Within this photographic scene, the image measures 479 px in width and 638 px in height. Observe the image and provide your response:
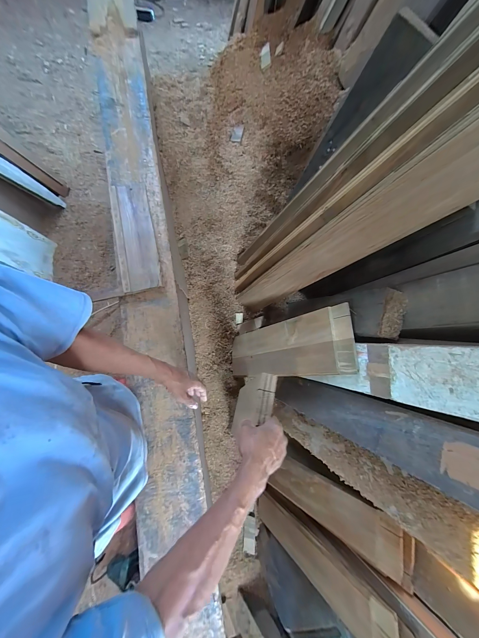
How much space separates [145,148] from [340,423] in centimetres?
111.7

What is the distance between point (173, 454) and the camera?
25.77 inches

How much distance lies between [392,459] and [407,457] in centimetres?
3.2

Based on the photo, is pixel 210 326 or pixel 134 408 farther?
pixel 210 326

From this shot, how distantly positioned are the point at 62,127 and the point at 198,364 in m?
1.843

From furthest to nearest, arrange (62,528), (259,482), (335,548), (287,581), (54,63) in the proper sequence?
(54,63) > (287,581) > (335,548) > (259,482) > (62,528)

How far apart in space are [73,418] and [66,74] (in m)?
2.524

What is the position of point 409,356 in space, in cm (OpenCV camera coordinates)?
(35.7, 7.8, 50.2)

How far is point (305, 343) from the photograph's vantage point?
74.1cm

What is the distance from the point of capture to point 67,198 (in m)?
1.492

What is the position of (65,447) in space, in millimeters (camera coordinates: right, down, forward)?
(-201, 148, 275)

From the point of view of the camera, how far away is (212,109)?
107.4 centimetres

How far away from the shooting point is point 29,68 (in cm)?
163.0

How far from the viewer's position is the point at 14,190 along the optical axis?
1.272m

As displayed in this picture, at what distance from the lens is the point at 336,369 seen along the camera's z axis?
25.61 inches

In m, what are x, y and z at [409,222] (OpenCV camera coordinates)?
(0.325, -0.184, 0.458)

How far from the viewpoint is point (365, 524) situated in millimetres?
596

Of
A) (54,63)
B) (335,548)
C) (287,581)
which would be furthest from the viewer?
(54,63)

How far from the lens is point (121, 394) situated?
23.71 inches

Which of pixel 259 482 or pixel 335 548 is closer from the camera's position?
pixel 259 482

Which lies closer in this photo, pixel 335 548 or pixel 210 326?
pixel 335 548

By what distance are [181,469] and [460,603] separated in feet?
2.083

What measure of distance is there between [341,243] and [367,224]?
7.8cm
